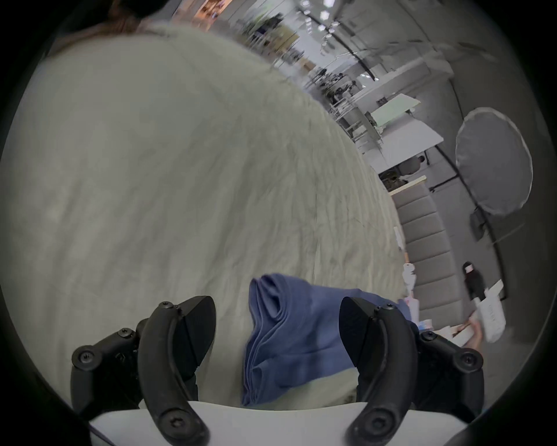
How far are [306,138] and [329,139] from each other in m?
0.190

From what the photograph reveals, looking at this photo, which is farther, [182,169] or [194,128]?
[194,128]

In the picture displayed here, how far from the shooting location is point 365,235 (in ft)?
1.213

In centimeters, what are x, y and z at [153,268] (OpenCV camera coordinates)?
(-8.0, 2.8, 8.3)

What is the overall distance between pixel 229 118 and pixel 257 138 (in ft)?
0.154

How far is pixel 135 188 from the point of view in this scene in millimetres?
87

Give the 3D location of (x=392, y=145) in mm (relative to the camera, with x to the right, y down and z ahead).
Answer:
(2342, -1603, 2640)

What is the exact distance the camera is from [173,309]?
0.204 ft

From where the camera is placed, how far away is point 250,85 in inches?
10.47

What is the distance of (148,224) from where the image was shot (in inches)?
3.50

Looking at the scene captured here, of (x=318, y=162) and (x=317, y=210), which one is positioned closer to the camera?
(x=317, y=210)

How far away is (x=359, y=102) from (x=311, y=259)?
6066 mm

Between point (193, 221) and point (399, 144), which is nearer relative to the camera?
point (193, 221)

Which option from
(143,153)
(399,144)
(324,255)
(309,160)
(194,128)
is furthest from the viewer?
(399,144)

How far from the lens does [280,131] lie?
0.851 ft

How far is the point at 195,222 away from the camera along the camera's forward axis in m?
0.113

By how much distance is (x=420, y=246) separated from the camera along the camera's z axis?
2.858 ft

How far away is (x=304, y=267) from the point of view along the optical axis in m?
0.180

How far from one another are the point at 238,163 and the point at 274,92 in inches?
12.66

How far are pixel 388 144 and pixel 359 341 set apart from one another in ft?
12.907

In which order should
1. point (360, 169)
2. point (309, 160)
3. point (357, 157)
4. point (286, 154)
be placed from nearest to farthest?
1. point (286, 154)
2. point (309, 160)
3. point (360, 169)
4. point (357, 157)

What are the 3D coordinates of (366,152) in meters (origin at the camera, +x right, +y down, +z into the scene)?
(2.011, -1.641, 3.220)

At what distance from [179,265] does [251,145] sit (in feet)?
0.527
